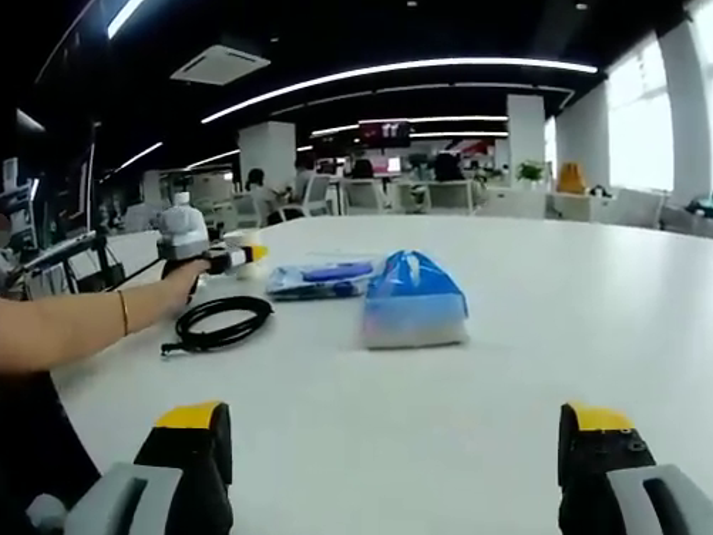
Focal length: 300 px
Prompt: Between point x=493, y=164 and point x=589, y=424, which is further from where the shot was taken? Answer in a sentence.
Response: That would be point x=493, y=164.

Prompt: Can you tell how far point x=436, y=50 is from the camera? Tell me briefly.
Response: Depth: 334 cm.

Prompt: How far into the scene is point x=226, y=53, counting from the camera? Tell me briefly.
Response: Looks like 281 cm.

